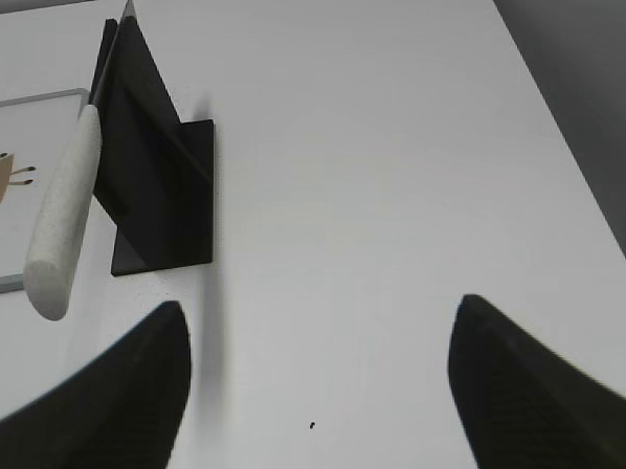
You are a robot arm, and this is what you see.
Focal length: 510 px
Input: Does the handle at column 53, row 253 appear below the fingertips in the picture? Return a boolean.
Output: false
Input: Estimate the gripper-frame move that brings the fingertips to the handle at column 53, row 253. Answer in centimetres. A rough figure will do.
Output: 12 left; 3 down; 12 forward
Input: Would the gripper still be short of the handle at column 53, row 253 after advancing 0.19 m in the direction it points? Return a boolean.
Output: false
